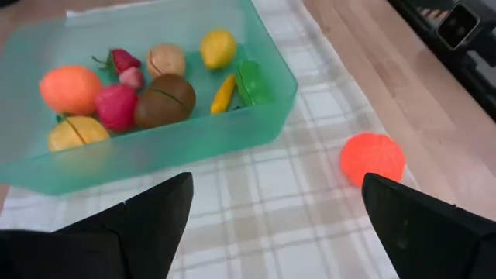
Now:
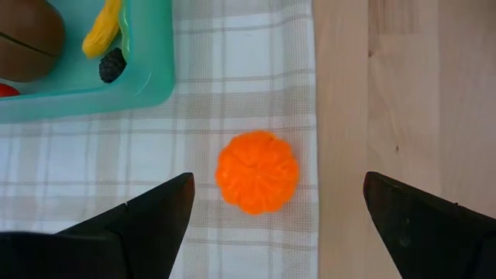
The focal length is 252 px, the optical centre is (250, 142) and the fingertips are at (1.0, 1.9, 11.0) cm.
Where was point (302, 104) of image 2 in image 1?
[372, 122]
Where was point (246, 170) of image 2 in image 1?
[374, 148]
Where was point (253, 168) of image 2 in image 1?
[378, 145]
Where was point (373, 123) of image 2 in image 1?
[418, 131]
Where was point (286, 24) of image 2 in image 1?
[341, 86]
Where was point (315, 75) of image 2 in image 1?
[372, 106]
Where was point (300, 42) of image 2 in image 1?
[354, 92]
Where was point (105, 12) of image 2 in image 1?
[222, 90]
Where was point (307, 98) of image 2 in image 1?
[374, 119]
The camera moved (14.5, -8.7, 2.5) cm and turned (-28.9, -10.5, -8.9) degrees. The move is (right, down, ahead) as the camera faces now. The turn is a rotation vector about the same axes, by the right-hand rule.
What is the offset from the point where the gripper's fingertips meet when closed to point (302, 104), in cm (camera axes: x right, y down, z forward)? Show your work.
In image 1: (372, 122)
Lens distortion: small
Corrected for the turn = (372, 122) rotated by (28.9, 10.5, 8.9) degrees = (481, -5)
Disparity in x = 481 − 302 = 179 px
Pixels from centre = 481 − 250 = 231 px
Depth = (focal length × move right − pixels from centre × move ahead) ÷ disparity = (252 × 14.5 − 231 × 2.5) ÷ 179 = (3654 − 577.5) ÷ 179 = 3076.5 ÷ 179 = 17.2 cm
Right of the camera = (x − centre x) × depth ÷ focal length = (302 − 250) × 17.2 ÷ 252 = 3.5 cm
Down from the camera = (y − centre y) × depth ÷ focal length = (104 − 142) × 17.2 ÷ 252 = -2.6 cm
From the fingertips = (right, down, depth) − fingertips = (3.5, -2.6, 17.2) − (1.0, 1.9, 11.0) = (2.5, -4.5, 6.2) cm
Between the fingers? no
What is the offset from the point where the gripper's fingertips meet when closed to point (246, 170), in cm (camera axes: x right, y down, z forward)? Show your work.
In image 1: (374, 148)
Lens distortion: small
Corrected for the turn = (374, 148) rotated by (28.9, 10.5, 8.9) degrees = (465, 33)
Disparity in x = 465 − 246 = 219 px
Pixels from centre = 465 − 250 = 215 px
Depth = (focal length × move right − pixels from centre × move ahead) ÷ disparity = (252 × 14.5 − 215 × 2.5) ÷ 219 = (3654 − 537.5) ÷ 219 = 3116.5 ÷ 219 = 14.2 cm
Right of the camera = (x − centre x) × depth ÷ focal length = (246 − 250) × 14.2 ÷ 252 = -0.2 cm
Down from the camera = (y − centre y) × depth ÷ focal length = (170 − 142) × 14.2 ÷ 252 = 1.6 cm
From the fingertips = (right, down, depth) − fingertips = (-0.2, 1.6, 14.2) − (1.0, 1.9, 11.0) = (-1.2, -0.3, 3.2) cm
Between the fingers? no
